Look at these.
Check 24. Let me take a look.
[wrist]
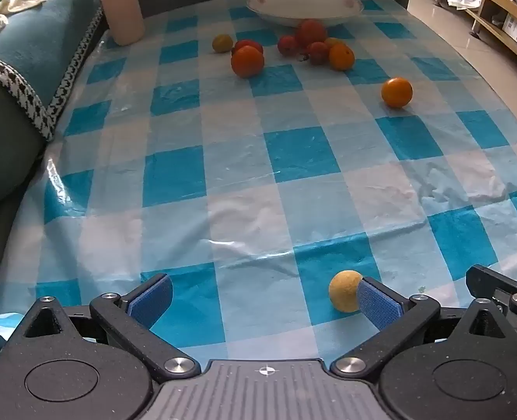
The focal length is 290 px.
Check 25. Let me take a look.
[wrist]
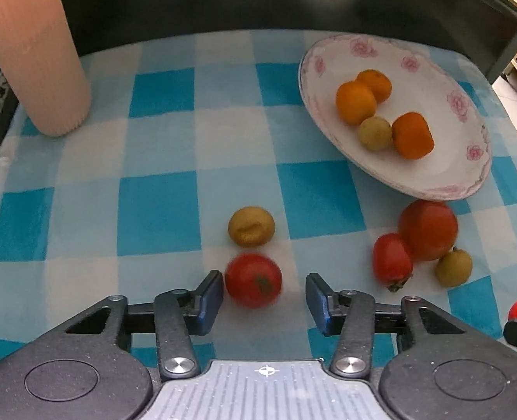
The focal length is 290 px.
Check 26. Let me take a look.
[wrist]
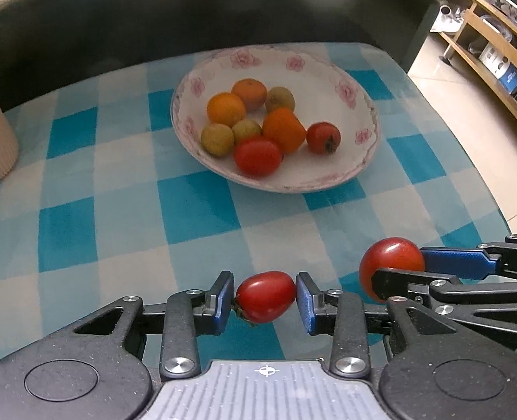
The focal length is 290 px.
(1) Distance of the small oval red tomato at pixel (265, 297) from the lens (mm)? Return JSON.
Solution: {"result_mm": 137}
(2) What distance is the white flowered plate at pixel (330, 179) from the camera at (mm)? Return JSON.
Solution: {"result_mm": 211}
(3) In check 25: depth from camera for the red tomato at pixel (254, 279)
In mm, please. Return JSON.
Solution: {"result_mm": 139}
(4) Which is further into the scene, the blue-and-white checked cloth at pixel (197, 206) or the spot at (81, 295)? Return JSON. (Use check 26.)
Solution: {"result": "blue-and-white checked cloth at pixel (197, 206)"}
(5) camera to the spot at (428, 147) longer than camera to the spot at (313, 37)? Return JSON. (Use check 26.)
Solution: {"result": false}
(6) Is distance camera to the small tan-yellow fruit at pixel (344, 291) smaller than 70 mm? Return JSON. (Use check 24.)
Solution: {"result": false}
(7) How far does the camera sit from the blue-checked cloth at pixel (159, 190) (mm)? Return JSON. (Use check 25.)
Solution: {"result_mm": 190}
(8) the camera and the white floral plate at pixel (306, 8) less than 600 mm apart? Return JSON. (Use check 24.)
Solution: {"result": true}
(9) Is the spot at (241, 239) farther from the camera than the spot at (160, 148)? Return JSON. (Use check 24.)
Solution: {"result": false}
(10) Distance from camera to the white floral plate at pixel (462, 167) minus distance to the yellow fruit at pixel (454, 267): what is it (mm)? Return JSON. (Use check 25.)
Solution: {"result_mm": 39}
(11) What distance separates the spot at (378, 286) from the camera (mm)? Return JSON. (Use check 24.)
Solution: {"result_mm": 119}
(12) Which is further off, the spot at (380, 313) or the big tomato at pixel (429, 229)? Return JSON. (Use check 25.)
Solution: {"result": "big tomato at pixel (429, 229)"}
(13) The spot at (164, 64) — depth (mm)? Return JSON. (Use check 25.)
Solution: {"result_mm": 242}
